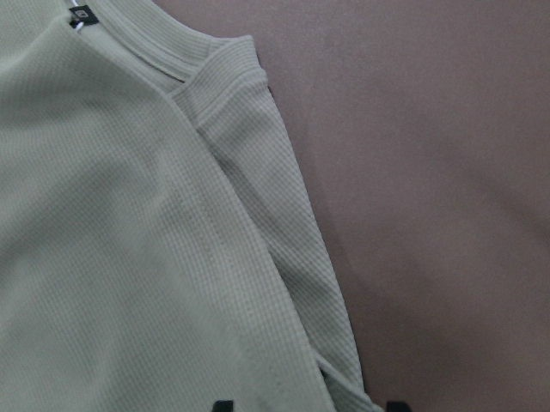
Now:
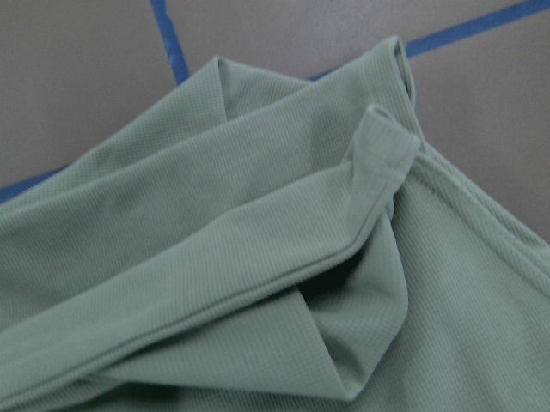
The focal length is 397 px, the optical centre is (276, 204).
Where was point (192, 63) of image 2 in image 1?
out of view
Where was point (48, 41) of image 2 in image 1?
out of view
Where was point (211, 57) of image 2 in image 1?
out of view
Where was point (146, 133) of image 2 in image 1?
out of view
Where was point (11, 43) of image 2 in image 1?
out of view
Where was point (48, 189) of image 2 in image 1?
out of view
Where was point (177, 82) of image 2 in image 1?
out of view
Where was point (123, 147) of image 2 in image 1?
out of view
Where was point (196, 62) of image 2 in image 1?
out of view
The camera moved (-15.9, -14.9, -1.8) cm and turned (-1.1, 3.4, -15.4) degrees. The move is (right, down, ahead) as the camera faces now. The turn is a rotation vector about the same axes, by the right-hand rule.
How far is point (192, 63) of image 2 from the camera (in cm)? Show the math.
In image 1: out of view, so can't triangulate
Estimated depth ≈ 25.5 cm
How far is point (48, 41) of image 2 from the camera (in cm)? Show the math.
In image 1: out of view, so can't triangulate
Estimated depth ≈ 27.3 cm
